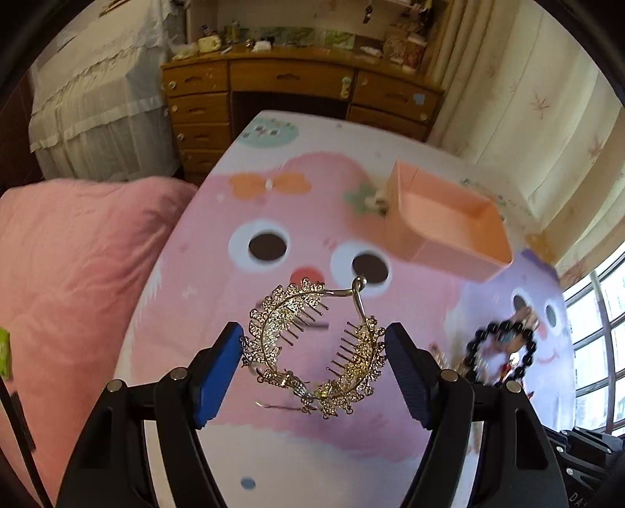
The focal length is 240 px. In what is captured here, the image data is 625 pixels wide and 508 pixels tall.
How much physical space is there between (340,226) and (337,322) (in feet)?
0.383

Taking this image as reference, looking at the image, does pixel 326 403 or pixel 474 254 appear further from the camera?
pixel 474 254

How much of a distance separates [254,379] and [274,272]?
0.107 m

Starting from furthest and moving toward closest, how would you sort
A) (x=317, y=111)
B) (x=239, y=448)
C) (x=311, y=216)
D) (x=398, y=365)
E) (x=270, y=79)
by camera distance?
1. (x=317, y=111)
2. (x=270, y=79)
3. (x=311, y=216)
4. (x=239, y=448)
5. (x=398, y=365)

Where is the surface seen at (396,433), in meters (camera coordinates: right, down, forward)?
(0.077, 0.151, 0.168)

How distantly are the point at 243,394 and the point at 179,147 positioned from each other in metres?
1.275

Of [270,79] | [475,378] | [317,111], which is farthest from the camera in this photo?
[317,111]

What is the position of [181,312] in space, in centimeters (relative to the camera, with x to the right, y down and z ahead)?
(-12.7, 4.6, 20.8)

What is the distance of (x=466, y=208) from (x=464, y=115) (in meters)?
0.526

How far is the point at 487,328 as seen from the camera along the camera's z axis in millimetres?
199

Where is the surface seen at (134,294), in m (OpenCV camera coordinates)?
(-0.349, 0.058, 0.380)

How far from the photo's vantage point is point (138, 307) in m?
0.202

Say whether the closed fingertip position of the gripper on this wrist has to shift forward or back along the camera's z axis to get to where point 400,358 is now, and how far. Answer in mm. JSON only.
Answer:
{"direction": "back", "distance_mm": 37}

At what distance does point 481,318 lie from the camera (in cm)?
23.4

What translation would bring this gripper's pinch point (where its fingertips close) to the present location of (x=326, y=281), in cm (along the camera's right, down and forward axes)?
(1.6, -1.9, 11.1)

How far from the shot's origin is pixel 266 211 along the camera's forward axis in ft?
0.927

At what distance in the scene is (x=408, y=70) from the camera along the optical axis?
29.11 inches

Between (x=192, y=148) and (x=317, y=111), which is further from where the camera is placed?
(x=192, y=148)

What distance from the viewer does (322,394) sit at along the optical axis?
0.104 metres

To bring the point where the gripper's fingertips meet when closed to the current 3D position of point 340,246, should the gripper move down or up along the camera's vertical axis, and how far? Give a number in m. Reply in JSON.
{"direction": "up", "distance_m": 0.056}

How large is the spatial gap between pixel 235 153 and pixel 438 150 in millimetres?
418

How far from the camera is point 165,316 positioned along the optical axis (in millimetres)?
203

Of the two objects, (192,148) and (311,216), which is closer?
(311,216)

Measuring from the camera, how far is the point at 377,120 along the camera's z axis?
82.5 cm

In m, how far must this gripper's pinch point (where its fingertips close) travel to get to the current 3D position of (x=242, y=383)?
0.103

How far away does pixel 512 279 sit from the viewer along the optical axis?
0.271m

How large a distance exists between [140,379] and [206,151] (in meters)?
1.167
